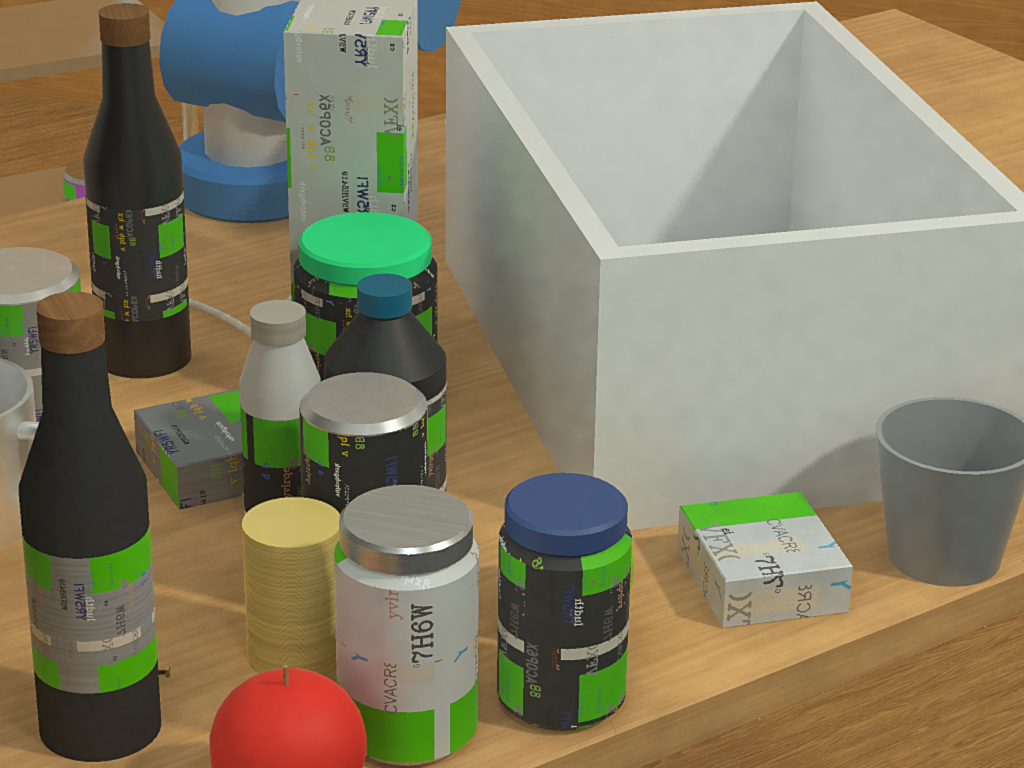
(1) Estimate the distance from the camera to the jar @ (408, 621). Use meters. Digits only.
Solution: 1.19
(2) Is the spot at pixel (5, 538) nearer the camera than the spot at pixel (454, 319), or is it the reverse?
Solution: spot at pixel (5, 538)
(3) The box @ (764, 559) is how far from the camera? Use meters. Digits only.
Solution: 1.35
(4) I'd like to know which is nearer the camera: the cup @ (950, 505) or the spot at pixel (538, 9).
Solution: cup @ (950, 505)
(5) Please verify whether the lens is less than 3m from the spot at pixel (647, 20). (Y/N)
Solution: Y.
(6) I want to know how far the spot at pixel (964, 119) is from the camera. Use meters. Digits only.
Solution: 2.01
